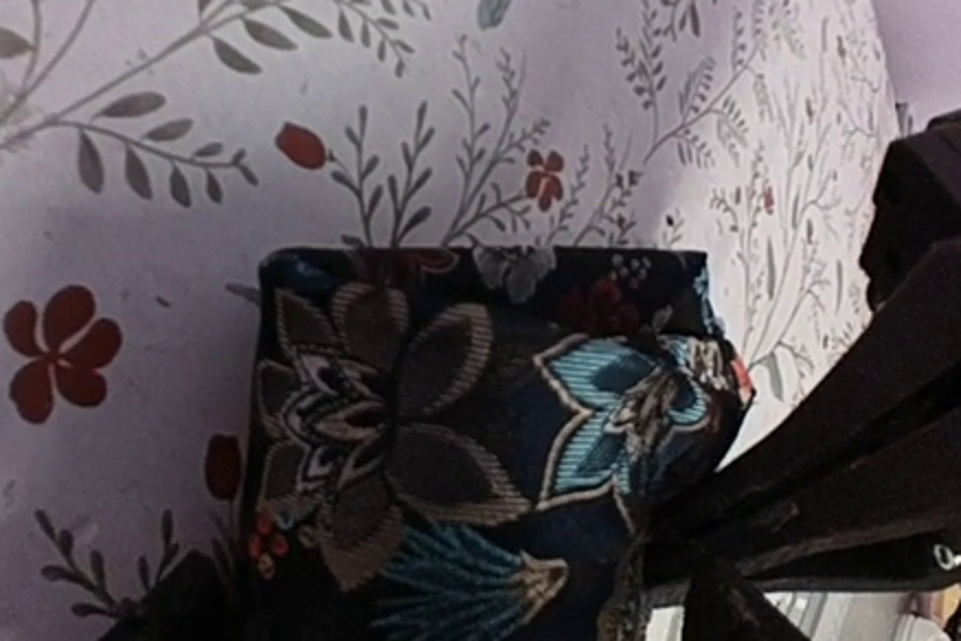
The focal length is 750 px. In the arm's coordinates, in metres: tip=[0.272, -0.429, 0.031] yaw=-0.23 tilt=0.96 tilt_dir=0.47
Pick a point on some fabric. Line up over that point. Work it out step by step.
Fabric: at (466, 442)
Going straight down, the gripper lands at: (453, 597)
Gap right in the image ≈ -0.020 m
Gap up in the image ≈ 0.028 m
Image right, in the arm's axes = (cos(yaw), sin(yaw)) = (cos(-0.23), sin(-0.23)) = (0.974, -0.228)
Image up, in the arm's axes = (-sin(yaw), cos(yaw)) = (0.228, 0.974)
Move = gap right × image right + gap up × image up = -0.020 × (0.974, -0.228) + 0.028 × (0.228, 0.974) = (-0.013, 0.032) m
Target = tip + move = (0.272, -0.429) + (-0.013, 0.032) = (0.259, -0.397) m
Distance to move = √((-0.013)² + 0.032²) = 0.035 m
Lined up to begin with (within 0.02 m)? 0.035 ≥ 0.02, so no
